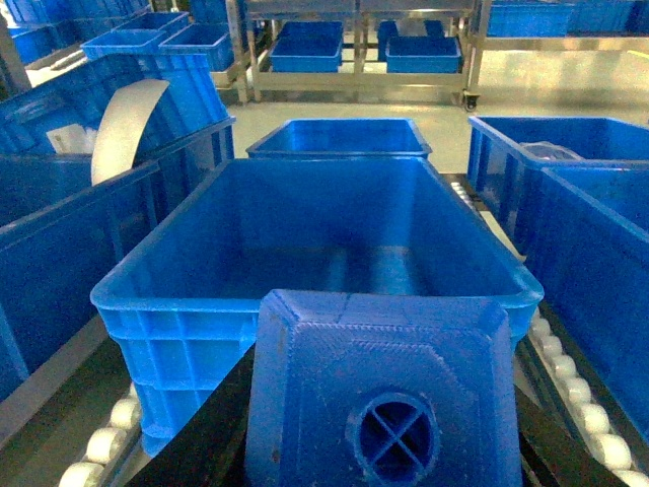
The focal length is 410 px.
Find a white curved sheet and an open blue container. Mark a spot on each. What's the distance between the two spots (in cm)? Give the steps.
White curved sheet: pixel (122, 127), depth ~ 62.2 cm
Open blue container: pixel (172, 305), depth ~ 26.9 cm
Offset in the image plane ~ 31.4 cm
Depth offset = 62.2 - 26.9 = 35.3 cm
Distance = sqrt(offset in the image plane**2 + depth offset**2) = sqrt(31.4**2 + 35.3**2) = 47.2 cm
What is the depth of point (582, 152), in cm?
102.4
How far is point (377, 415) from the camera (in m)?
0.060
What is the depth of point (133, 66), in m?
0.695
